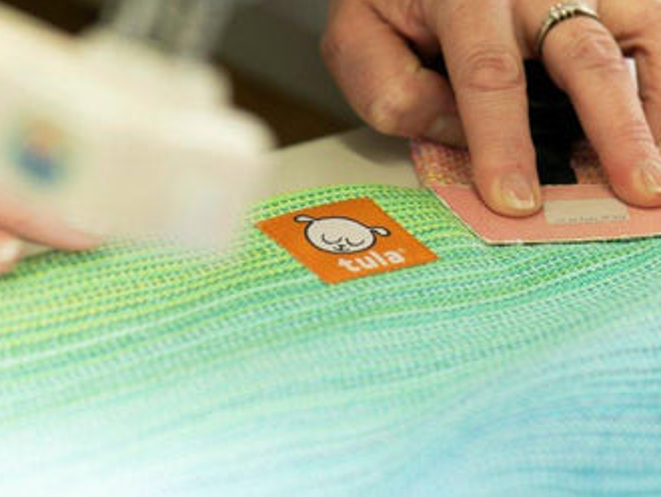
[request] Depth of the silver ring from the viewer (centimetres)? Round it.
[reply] about 61 centimeters
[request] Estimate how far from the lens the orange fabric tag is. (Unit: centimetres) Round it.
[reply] about 54 centimeters
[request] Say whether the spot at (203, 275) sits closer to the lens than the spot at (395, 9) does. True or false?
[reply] true
